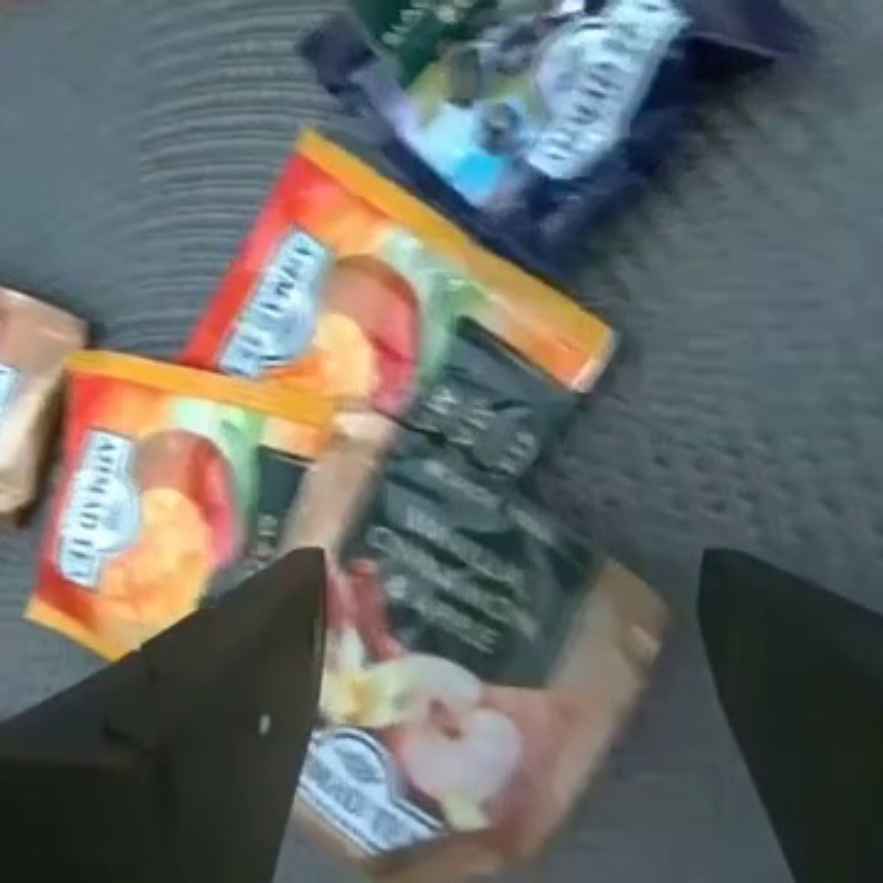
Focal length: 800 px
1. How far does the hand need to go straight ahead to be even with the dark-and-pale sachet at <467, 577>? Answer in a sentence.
Along where the gripper points, the separation between its tips and the dark-and-pale sachet at <467, 577> is 16 mm.
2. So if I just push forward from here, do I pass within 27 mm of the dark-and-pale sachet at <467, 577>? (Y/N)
Y
